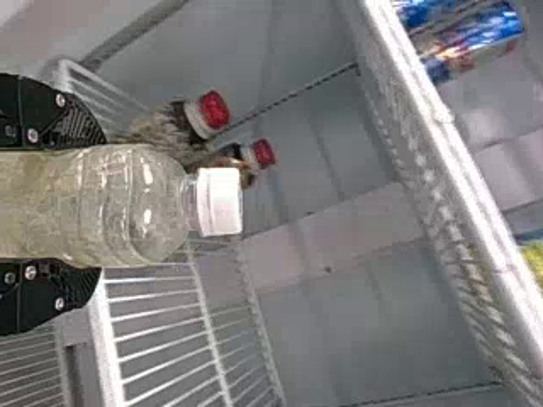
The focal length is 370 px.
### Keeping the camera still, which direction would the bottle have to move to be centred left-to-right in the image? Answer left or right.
Right

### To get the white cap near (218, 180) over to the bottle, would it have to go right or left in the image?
Left

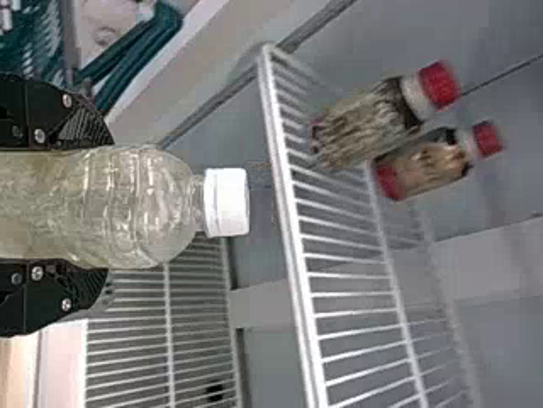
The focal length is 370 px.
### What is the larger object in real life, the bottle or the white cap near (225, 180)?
The bottle

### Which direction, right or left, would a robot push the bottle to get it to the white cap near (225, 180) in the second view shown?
Left

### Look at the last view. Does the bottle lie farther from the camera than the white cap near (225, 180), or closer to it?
Farther

